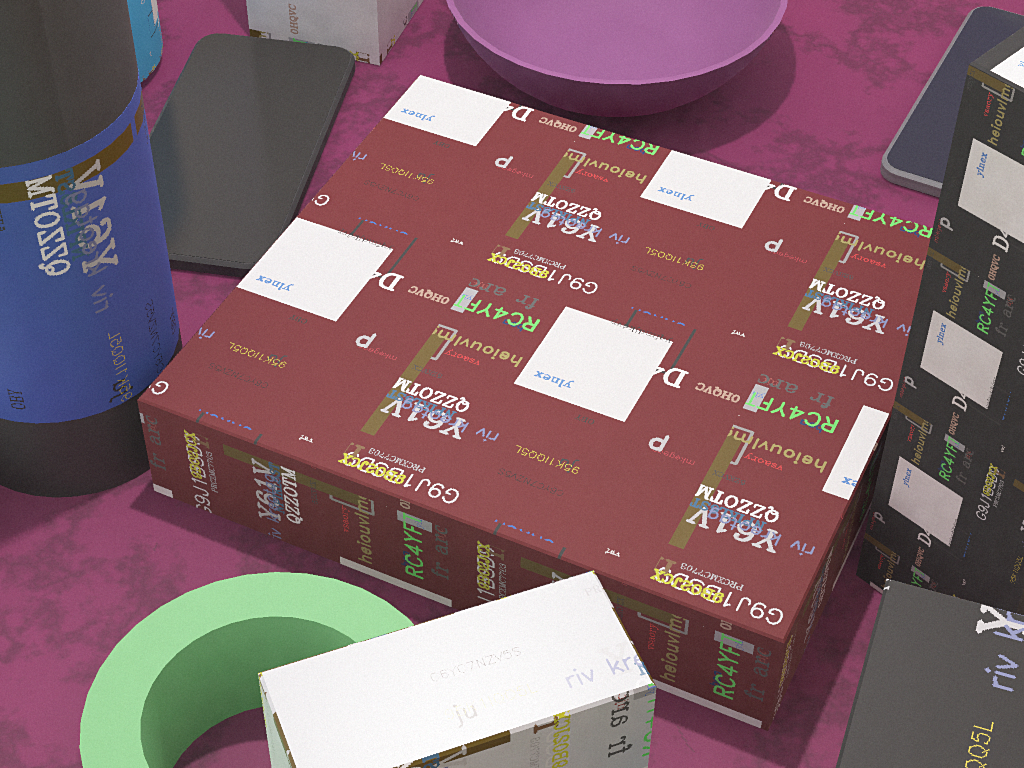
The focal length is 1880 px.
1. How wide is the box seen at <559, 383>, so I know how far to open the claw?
24.4cm
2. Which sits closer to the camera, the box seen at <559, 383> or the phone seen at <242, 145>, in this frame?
the box
